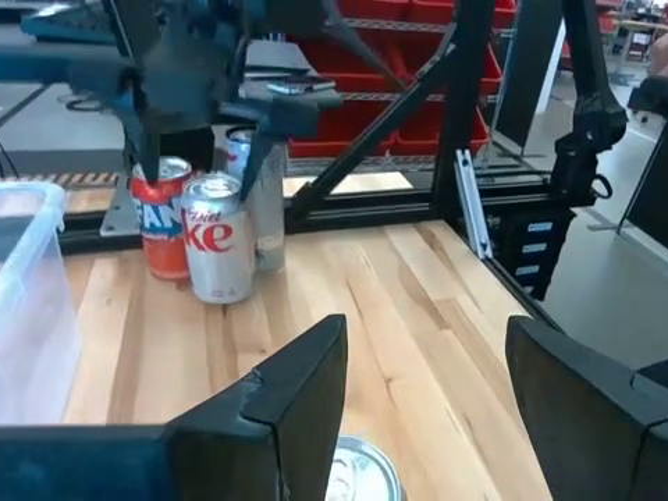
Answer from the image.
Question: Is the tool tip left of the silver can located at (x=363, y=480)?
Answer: nope

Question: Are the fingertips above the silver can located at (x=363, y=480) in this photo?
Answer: yep

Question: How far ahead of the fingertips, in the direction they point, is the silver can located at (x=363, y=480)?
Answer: 5.2 cm

